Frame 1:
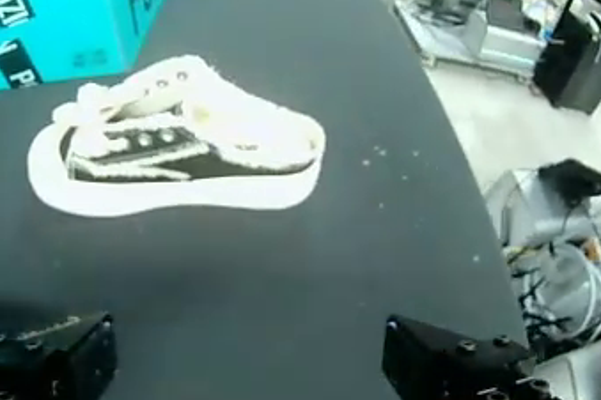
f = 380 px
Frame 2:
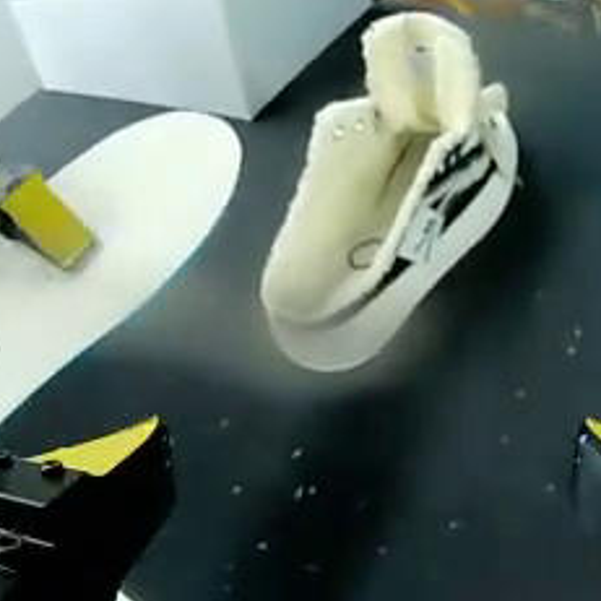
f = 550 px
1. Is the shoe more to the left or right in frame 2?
right
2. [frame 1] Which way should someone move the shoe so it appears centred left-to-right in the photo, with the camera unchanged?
right
